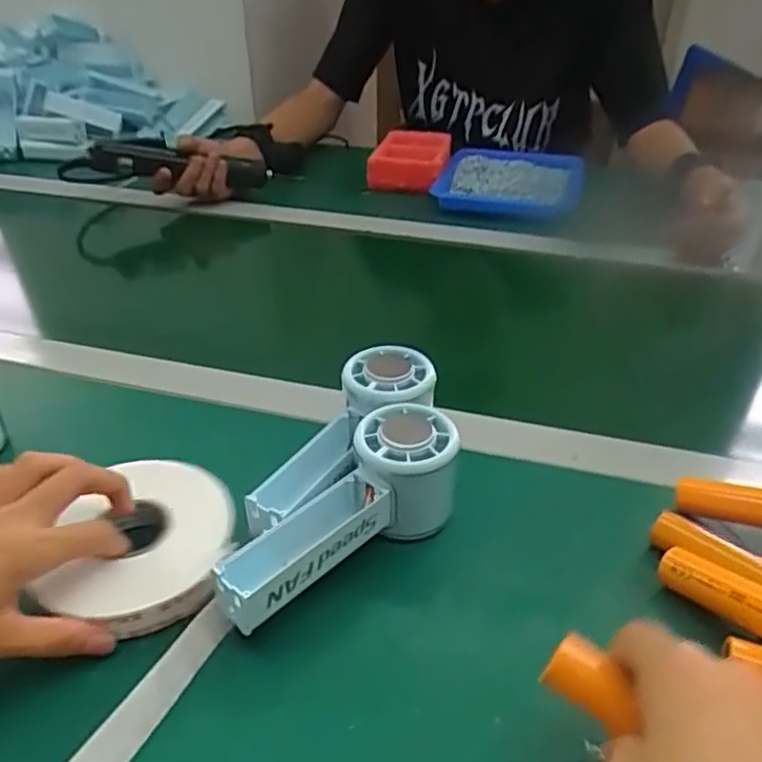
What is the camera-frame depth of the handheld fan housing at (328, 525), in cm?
35.4
